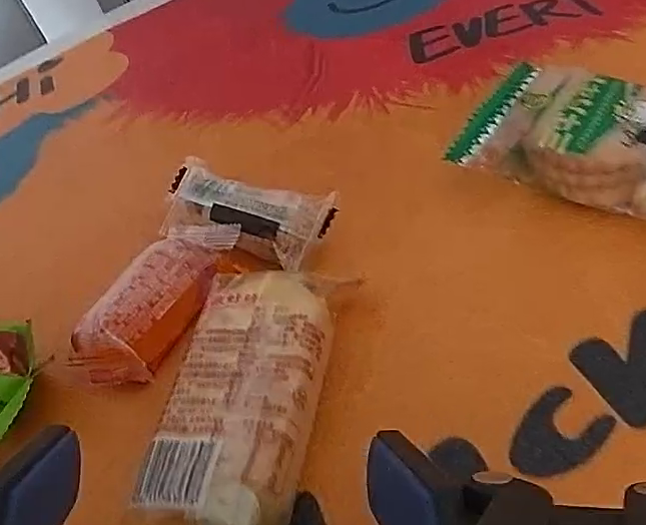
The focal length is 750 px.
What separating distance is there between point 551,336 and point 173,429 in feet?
0.36

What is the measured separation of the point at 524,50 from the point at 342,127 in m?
0.09

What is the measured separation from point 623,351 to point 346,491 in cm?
8.6

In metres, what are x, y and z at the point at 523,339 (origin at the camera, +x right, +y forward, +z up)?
(0.058, 0.212, -0.022)

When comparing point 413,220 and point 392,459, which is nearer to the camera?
point 392,459

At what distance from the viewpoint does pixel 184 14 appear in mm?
437

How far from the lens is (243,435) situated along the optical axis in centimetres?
18.6

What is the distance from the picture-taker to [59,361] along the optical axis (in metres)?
0.26

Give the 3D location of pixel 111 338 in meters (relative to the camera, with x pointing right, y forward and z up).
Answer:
(-0.066, 0.229, -0.024)

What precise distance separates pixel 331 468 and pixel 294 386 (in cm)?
2.6

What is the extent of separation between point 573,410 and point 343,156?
14.3 centimetres

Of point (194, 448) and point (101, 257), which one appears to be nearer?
point (194, 448)

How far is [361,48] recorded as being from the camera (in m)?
0.35

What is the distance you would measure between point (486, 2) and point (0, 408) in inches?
11.12

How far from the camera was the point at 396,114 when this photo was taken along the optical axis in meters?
0.30

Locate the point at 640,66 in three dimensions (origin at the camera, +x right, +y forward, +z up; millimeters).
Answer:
(132, 281, 79)

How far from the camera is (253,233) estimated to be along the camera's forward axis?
0.25m

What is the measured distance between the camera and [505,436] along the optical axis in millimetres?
192

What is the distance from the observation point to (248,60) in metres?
0.37

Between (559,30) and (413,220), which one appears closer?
(413,220)

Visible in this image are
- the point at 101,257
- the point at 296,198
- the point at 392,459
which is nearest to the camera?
the point at 392,459

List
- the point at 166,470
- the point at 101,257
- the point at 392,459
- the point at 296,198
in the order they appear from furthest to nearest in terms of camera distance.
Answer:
1. the point at 101,257
2. the point at 296,198
3. the point at 166,470
4. the point at 392,459

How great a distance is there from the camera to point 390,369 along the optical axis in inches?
8.60
